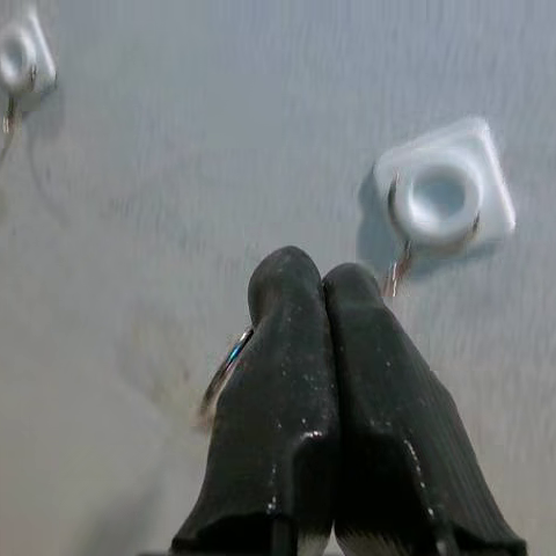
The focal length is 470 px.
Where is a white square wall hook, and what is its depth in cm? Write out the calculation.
Location: (441, 190)
Edges: (425, 135), (464, 251)
Size in the image = √((464 - 425)² + (251 - 135)²) = 122 px
Actual size ≈ 4.2 cm
Distance = focal length × actual size / size in the image = 470 × 4.2 / 122 = 16.2 cm
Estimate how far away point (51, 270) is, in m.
0.272
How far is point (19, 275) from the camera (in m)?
0.288
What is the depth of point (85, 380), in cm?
26.9
